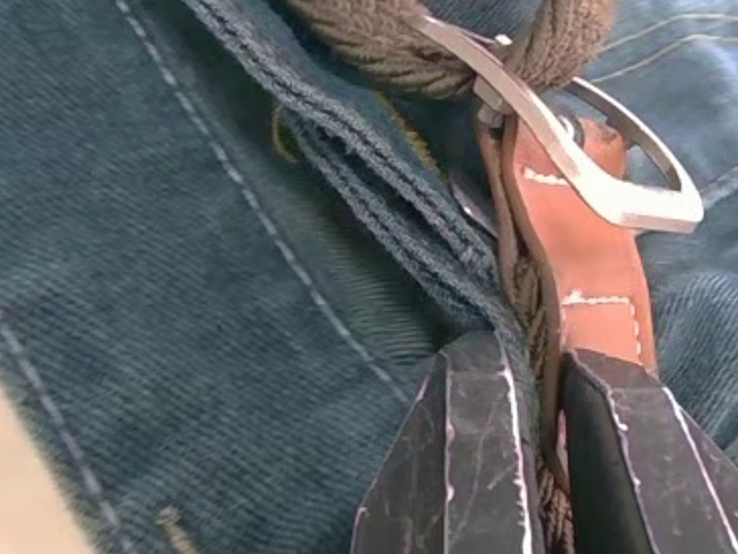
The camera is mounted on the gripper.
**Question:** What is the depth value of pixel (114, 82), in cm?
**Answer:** 11.5 cm

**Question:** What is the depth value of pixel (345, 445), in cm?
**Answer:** 9.8 cm

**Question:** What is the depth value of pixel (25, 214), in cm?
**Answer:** 10.0 cm

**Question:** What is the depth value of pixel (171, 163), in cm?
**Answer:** 11.2 cm

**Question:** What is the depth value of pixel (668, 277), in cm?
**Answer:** 13.4 cm

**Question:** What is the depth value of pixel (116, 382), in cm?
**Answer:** 9.3 cm

